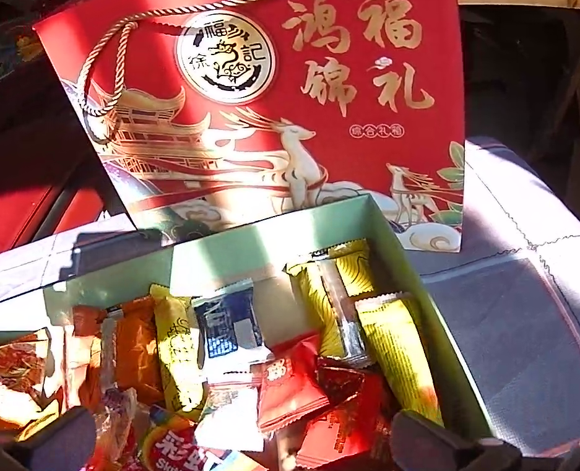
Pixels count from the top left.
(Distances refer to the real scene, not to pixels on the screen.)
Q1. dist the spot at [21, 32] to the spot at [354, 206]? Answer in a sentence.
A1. Measured point to point, the spot at [21, 32] and the spot at [354, 206] are 317.7 cm apart.

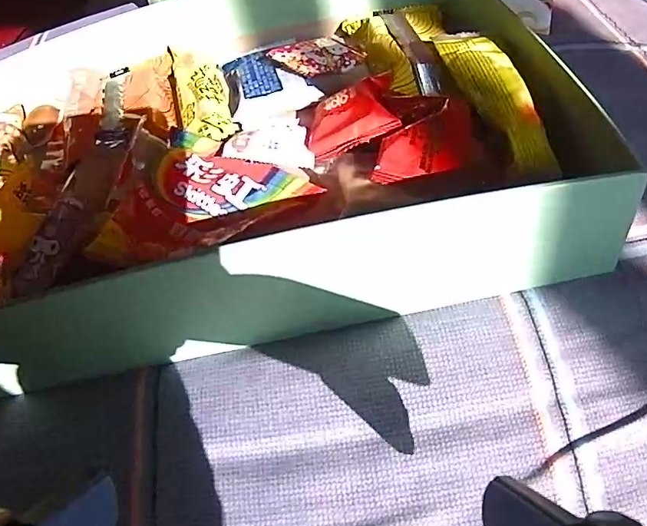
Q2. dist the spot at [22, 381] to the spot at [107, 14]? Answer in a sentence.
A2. Measured point to point, the spot at [22, 381] and the spot at [107, 14] are 41.0 cm apart.

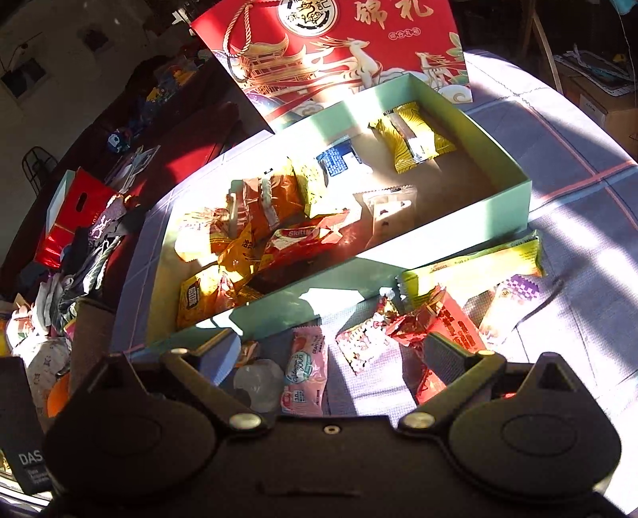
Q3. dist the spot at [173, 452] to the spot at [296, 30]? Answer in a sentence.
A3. Measured point to point, the spot at [173, 452] and the spot at [296, 30] are 40.8 cm apart.

